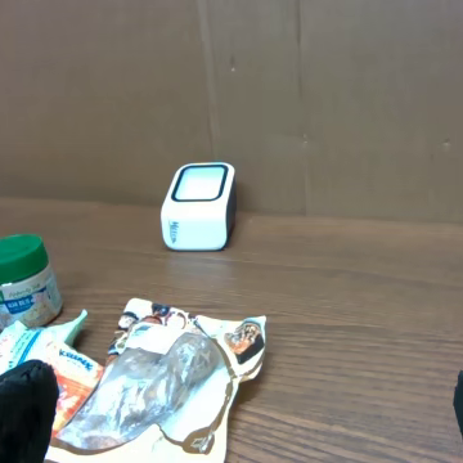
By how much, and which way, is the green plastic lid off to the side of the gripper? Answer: Left: 0.24 metres
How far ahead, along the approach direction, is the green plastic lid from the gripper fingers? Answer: 0.28 metres
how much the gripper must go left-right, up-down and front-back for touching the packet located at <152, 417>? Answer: Left: 0.08 metres; down: 0.17 metres; forward: 0.14 metres
